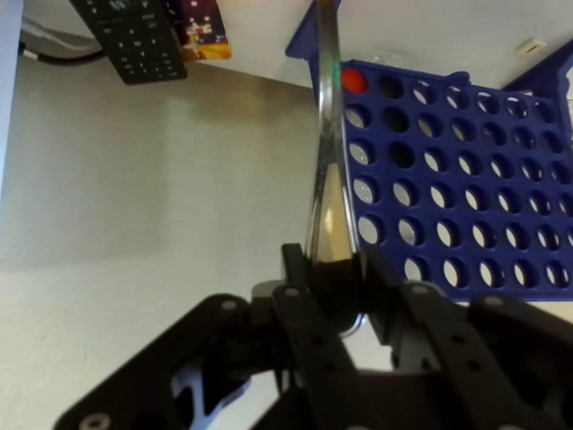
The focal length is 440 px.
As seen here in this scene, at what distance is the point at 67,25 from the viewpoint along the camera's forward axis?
34.9 centimetres

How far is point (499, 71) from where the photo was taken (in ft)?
1.57

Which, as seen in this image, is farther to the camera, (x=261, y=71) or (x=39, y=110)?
(x=261, y=71)

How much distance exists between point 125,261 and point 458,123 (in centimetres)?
32.0

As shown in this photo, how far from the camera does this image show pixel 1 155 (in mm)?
254

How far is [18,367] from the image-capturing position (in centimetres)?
32.5

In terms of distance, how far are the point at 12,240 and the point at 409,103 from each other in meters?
0.34

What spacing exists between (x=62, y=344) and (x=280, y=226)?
0.24 meters

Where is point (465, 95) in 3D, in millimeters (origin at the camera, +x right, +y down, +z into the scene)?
(159, -107, 406)

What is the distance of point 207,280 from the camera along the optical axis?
421 millimetres

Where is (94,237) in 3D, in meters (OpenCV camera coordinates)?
(-0.170, 0.020, 0.374)

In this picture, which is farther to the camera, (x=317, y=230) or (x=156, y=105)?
(x=156, y=105)

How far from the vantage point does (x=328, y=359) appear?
9.1 centimetres

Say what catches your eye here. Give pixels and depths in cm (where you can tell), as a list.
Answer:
- round red disc (354, 82): 36.3 cm
- slender silvery metal spoon (330, 128)

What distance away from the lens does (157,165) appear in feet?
1.38

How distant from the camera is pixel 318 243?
15.7cm

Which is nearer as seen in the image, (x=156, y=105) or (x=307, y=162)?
(x=156, y=105)

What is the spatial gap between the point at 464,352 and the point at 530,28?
1.379 ft
